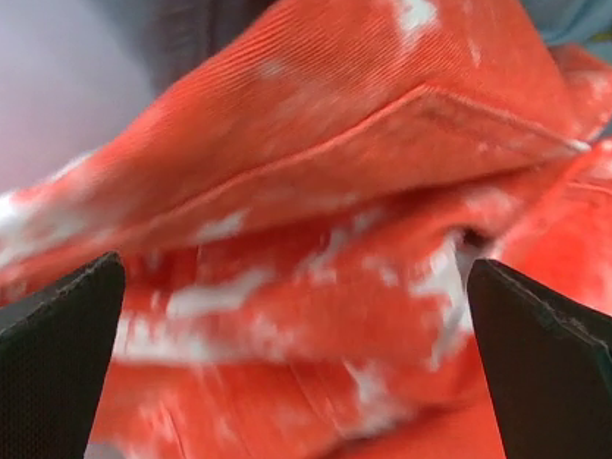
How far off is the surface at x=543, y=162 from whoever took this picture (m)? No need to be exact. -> 0.18 meters.
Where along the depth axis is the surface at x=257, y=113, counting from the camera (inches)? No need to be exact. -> 5 inches.
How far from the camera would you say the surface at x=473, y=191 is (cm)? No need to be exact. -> 19 centimeters.
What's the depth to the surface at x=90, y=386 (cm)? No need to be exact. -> 13 centimeters.
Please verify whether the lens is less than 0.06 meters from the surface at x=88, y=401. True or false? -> False.
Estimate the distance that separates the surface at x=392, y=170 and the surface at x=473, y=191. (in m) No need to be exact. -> 0.04 meters.
